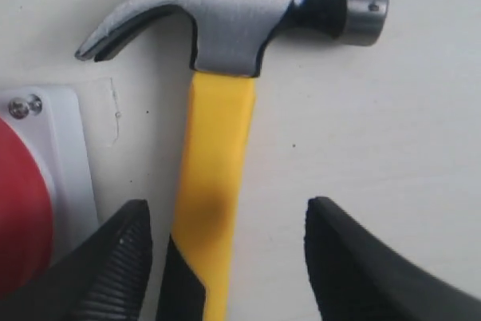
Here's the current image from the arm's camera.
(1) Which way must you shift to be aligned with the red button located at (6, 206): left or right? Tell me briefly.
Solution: Pretty sure it's left.
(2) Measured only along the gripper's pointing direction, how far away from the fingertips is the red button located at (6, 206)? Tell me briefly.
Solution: The red button located at (6, 206) is 0.4 inches ahead.
